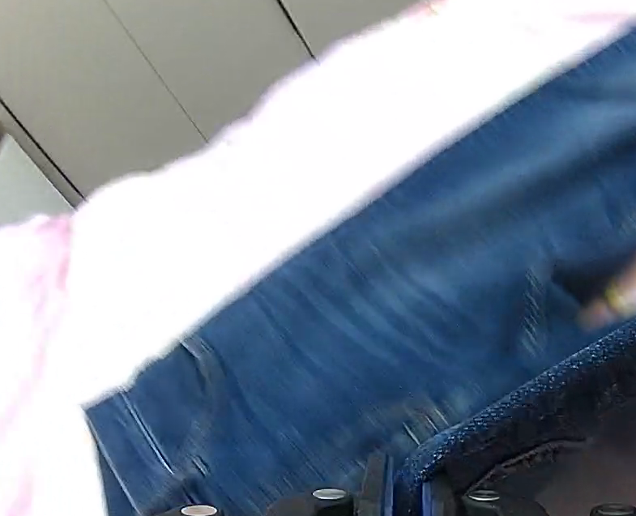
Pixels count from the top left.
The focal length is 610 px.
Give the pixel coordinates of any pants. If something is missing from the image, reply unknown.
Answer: (x=489, y=268)
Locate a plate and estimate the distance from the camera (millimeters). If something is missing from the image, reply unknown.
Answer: unknown
